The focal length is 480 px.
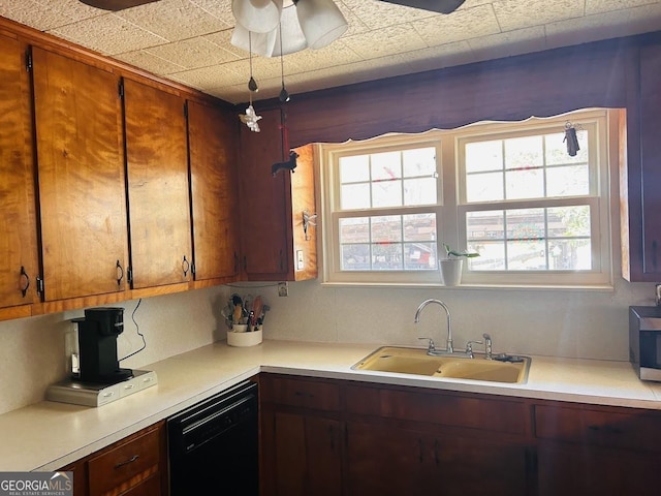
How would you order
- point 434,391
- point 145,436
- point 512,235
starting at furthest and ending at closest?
point 512,235, point 434,391, point 145,436

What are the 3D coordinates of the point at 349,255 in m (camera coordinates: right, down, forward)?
(0.12, 0.05, 3.07)

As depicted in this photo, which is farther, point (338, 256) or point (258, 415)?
point (338, 256)

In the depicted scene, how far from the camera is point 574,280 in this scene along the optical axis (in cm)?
250

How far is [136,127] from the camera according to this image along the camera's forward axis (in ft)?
7.45

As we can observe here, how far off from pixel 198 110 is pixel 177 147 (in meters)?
0.29

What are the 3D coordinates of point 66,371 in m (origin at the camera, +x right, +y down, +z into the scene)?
(-1.22, 0.57, 2.24)

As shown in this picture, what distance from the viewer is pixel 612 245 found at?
2383mm

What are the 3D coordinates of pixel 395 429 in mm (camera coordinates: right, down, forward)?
(304, 852, 2275)

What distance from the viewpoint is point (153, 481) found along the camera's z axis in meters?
1.90

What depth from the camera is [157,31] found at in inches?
73.8

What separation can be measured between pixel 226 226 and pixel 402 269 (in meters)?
1.08

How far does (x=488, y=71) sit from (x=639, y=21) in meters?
0.62

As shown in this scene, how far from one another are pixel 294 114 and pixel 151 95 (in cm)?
78

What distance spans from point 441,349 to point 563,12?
5.69 ft

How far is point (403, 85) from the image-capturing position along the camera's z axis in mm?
2492

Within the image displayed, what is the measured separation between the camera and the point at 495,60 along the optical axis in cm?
230

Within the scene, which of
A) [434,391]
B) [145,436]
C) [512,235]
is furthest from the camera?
[512,235]

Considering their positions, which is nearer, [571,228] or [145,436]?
[145,436]

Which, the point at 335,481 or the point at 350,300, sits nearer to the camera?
the point at 335,481

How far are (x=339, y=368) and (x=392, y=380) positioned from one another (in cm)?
30

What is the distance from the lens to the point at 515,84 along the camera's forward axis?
2.27m

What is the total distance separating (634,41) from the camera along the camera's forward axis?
6.78 feet
